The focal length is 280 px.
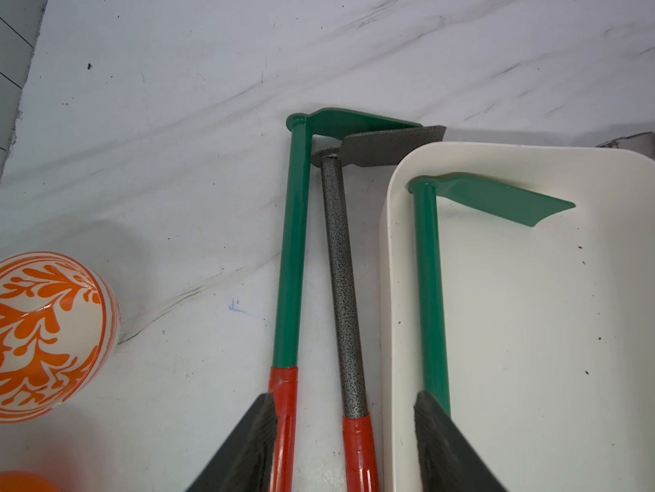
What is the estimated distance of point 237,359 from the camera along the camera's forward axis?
26.1 cm

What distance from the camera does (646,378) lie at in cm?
24.6

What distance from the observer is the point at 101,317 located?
25.2 centimetres

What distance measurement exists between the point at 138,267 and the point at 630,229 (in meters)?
0.482

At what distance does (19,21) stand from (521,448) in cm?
68.0

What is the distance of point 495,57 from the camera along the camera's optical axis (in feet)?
1.109

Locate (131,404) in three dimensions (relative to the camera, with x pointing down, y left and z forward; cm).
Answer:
(13.3, 17.5, 25.0)

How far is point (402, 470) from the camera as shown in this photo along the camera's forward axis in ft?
0.787

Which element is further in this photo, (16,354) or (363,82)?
(363,82)

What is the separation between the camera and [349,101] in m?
0.319

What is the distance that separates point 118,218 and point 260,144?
16.1 cm

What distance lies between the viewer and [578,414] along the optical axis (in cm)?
25.6

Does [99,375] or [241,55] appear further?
[241,55]

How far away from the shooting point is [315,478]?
0.243 metres

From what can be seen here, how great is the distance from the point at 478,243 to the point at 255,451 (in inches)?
11.16

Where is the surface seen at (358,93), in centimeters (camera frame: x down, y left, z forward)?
(-16.6, -3.7, 32.1)

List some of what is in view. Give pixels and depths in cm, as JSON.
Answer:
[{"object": "red grip", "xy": [360, 454], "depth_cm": 22.9}]
